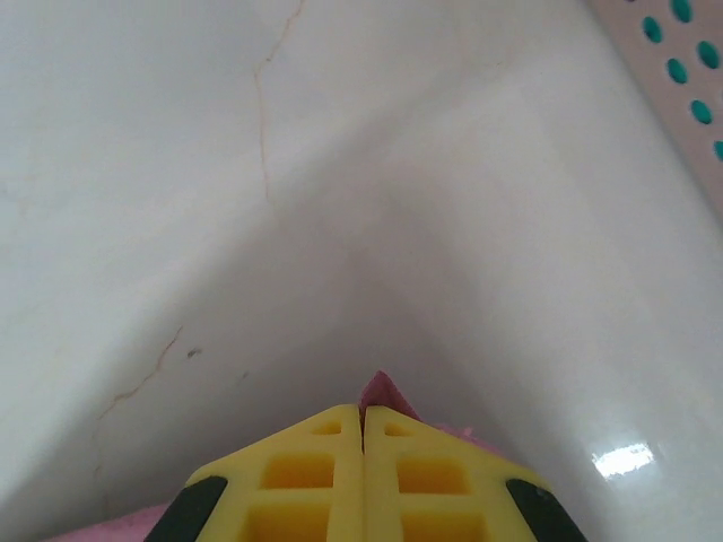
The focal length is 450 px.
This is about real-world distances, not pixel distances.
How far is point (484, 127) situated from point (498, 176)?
0.064ft

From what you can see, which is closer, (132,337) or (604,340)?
(604,340)

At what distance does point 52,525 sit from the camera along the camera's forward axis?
0.698ft

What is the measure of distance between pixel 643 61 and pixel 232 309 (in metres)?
0.176

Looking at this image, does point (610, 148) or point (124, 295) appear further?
point (124, 295)

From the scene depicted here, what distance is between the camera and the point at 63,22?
18.0cm

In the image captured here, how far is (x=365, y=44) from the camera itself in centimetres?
16.8

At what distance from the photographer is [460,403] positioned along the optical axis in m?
0.182

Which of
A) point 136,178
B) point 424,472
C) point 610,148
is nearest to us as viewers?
point 424,472

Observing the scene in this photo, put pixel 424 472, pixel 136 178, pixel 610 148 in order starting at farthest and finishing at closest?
pixel 136 178 → pixel 610 148 → pixel 424 472

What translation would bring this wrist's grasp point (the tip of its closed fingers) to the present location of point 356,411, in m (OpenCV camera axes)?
(-0.002, -0.006, -0.006)

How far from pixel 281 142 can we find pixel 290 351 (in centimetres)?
8.6

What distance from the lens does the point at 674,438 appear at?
0.572ft

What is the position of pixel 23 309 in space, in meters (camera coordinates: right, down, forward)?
(-0.153, 0.018, 0.200)

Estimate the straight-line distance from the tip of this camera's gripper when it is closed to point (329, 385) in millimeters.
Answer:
96

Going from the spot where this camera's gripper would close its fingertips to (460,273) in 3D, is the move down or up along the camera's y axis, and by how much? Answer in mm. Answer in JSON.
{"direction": "up", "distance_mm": 33}

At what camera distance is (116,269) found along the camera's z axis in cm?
19.2

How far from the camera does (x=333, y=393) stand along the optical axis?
18.8 centimetres

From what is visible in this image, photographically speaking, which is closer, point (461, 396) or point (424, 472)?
point (424, 472)

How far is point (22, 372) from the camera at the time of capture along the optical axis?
204mm

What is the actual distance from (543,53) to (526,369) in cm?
12.0

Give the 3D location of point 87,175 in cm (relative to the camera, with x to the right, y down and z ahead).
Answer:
(-11.6, -4.1, 18.8)

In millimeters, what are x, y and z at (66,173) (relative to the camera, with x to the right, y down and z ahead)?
(-126, -42, 189)

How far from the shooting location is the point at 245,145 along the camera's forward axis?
0.584 ft

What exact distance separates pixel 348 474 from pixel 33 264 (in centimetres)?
19.7

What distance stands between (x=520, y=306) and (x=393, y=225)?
5.9cm

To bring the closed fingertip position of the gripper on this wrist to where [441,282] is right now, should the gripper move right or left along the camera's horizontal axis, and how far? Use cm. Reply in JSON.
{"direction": "right", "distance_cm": 3.1}
